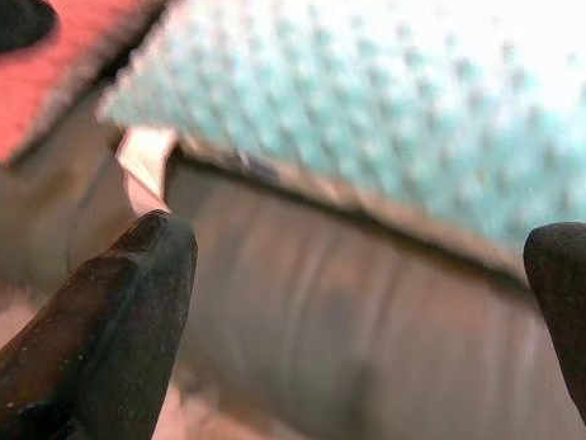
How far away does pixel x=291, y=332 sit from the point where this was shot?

It's about 11.6 in away.

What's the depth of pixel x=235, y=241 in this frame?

Estimated at 12.7 in.

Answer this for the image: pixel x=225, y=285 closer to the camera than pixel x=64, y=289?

no

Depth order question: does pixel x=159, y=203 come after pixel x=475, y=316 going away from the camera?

yes

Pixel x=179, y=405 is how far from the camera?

It's about 31.1 in away.

